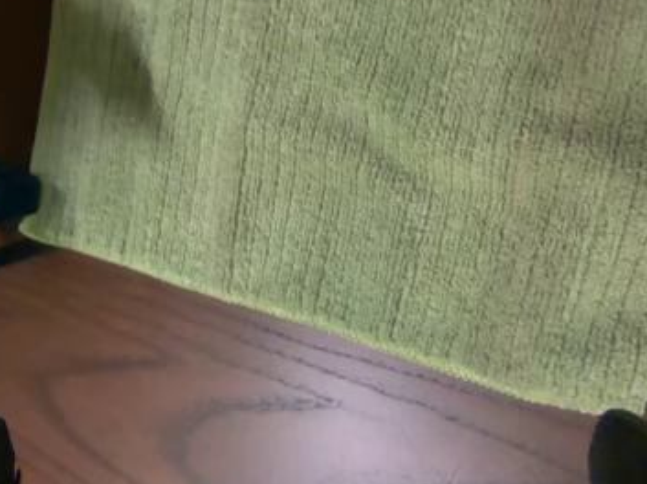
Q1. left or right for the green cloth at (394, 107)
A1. right

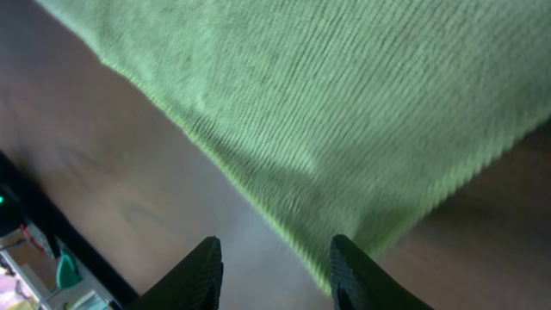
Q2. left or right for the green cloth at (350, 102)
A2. right

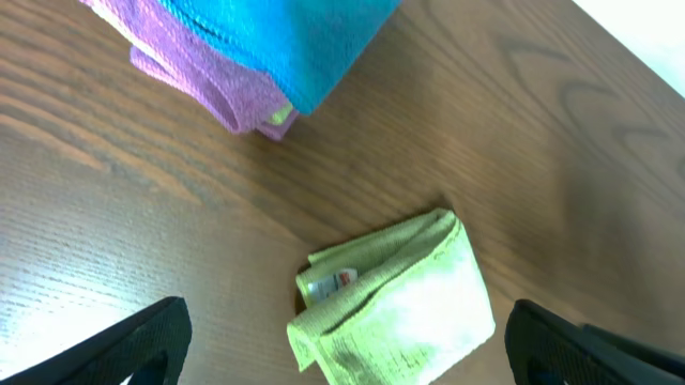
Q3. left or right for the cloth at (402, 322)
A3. right

